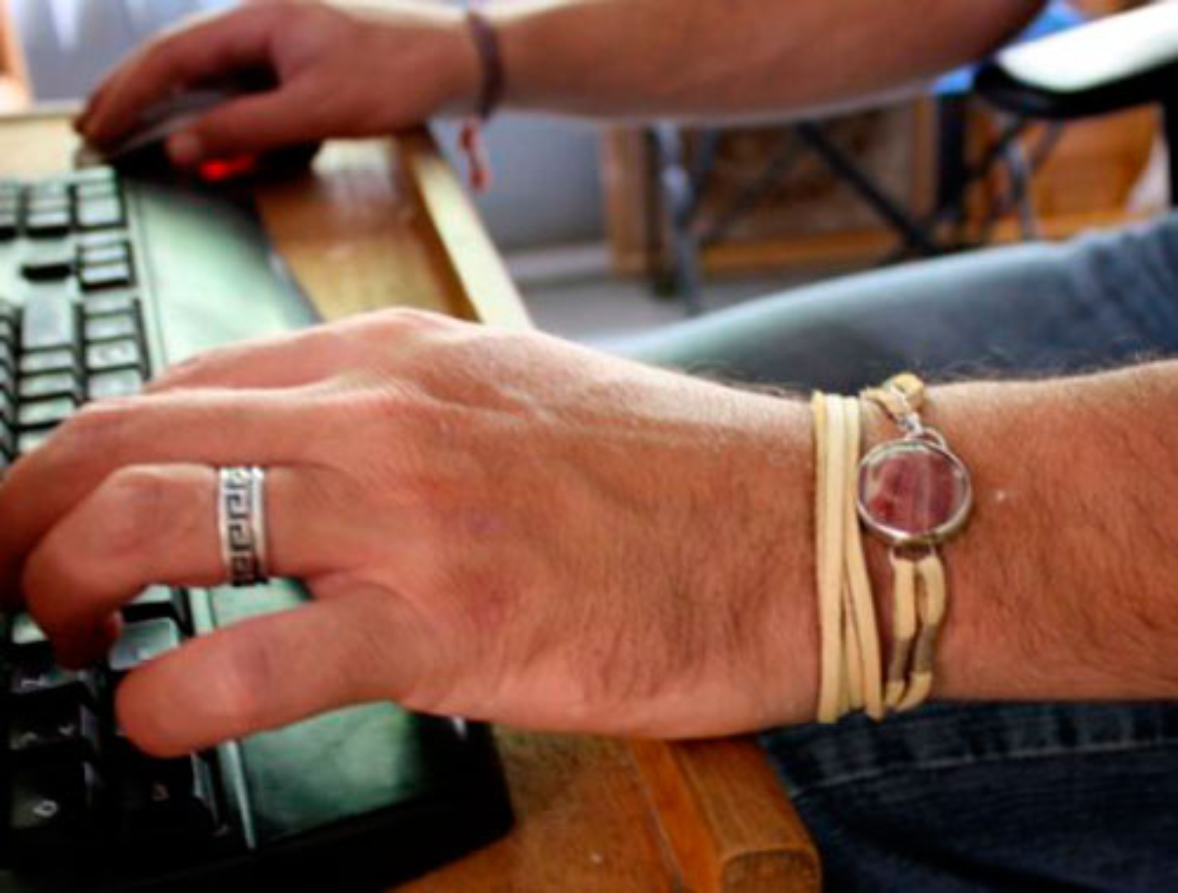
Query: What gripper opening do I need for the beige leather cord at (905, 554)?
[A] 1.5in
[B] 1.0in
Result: [B]
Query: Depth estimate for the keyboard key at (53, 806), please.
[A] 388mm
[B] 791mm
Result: [A]
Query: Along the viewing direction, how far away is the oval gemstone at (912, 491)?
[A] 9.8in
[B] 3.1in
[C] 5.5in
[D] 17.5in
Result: [D]
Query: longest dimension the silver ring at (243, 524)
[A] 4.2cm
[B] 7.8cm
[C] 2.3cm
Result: [C]
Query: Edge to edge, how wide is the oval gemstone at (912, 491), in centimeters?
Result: 2.0cm
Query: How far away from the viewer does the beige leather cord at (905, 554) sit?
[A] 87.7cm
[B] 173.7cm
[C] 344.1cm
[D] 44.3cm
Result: [D]
